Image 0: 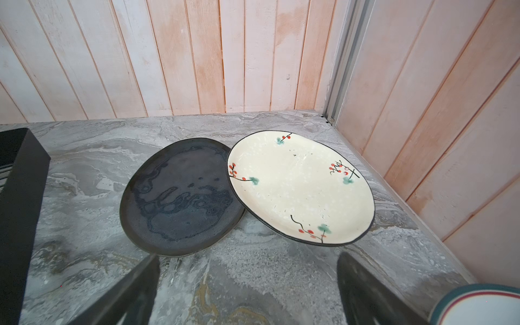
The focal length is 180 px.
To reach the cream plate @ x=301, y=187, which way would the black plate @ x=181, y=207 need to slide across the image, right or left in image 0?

right

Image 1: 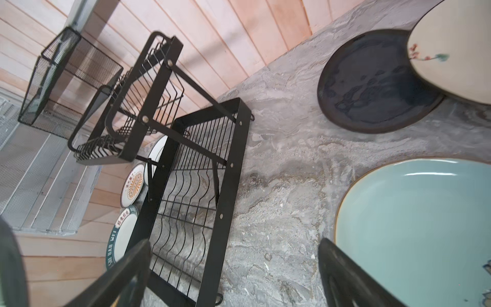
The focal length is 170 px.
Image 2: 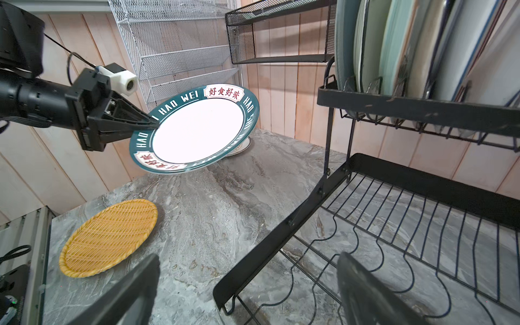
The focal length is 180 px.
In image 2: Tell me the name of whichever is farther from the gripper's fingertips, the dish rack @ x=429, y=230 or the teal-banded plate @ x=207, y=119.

the dish rack

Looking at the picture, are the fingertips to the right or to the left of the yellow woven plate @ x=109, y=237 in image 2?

right

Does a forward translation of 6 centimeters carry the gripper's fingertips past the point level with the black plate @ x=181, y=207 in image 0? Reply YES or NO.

NO

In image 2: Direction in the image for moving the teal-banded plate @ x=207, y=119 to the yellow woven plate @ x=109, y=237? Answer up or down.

down

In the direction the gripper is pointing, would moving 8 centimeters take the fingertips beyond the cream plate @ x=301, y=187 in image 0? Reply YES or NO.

NO

